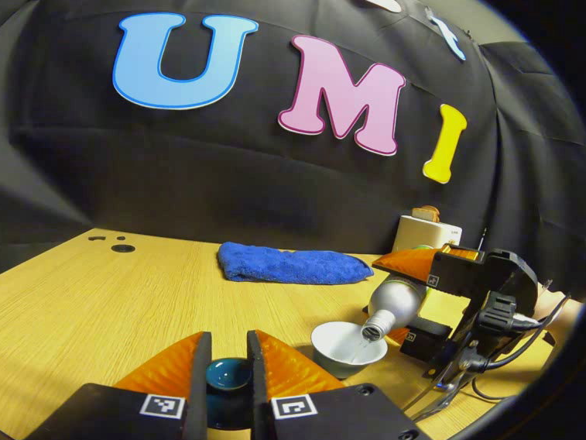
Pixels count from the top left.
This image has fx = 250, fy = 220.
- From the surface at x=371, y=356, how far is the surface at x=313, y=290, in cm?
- About 25.3 centimetres apart.
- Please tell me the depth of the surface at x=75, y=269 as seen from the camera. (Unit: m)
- Around 0.273 metres.
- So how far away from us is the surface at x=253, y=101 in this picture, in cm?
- The camera is 49.9 centimetres from the surface at x=253, y=101.
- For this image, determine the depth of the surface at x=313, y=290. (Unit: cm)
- It's 44.5 centimetres away.
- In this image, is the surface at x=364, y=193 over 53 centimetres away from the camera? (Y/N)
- Y.
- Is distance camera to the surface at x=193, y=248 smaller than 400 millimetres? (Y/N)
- N.
